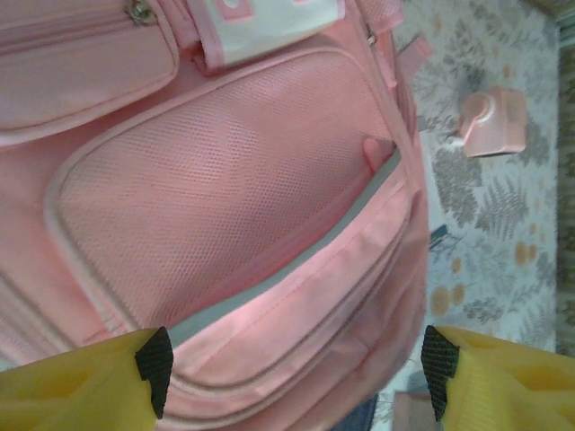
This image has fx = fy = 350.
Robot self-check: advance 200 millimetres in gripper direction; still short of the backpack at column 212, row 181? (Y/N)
N.
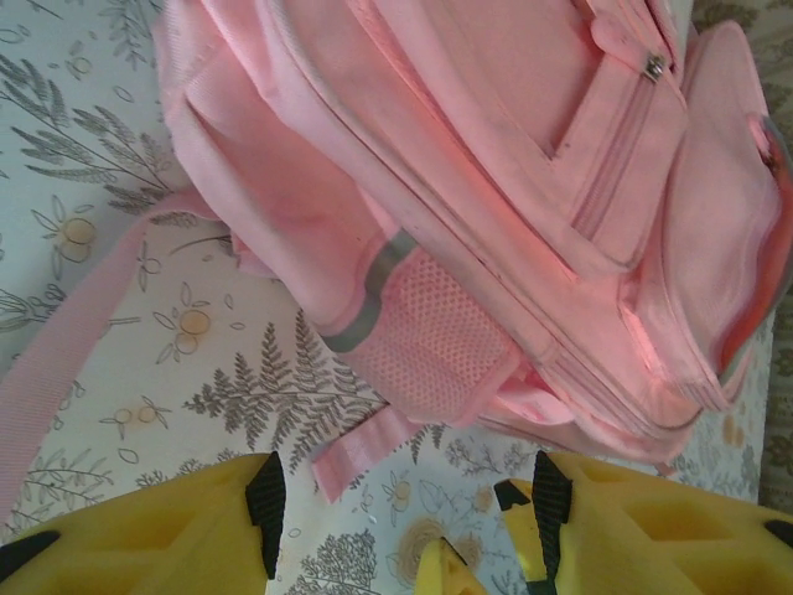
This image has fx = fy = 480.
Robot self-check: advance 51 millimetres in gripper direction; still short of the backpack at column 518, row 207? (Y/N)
Y.
